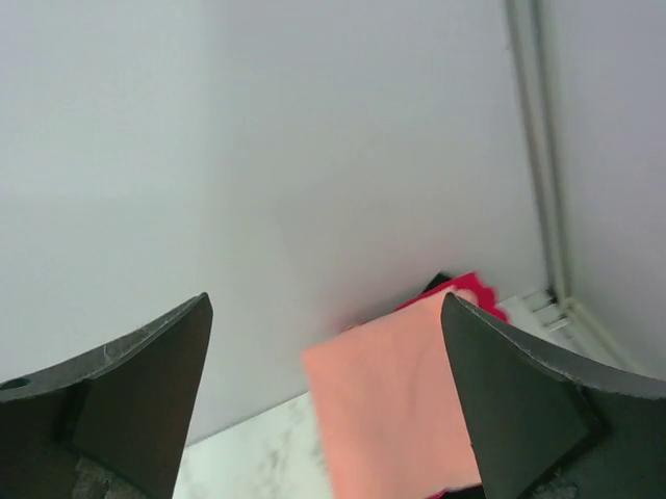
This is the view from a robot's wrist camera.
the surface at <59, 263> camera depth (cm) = 45
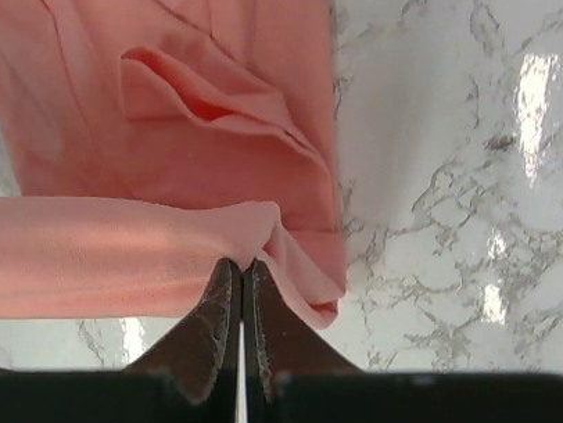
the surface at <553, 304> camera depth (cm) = 28
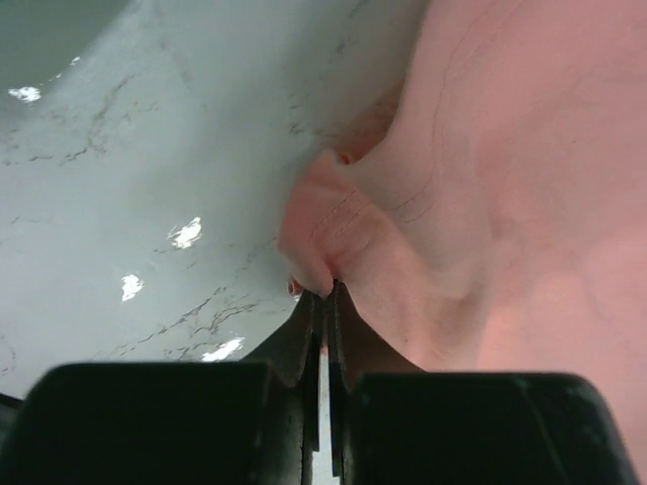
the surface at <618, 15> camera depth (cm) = 11
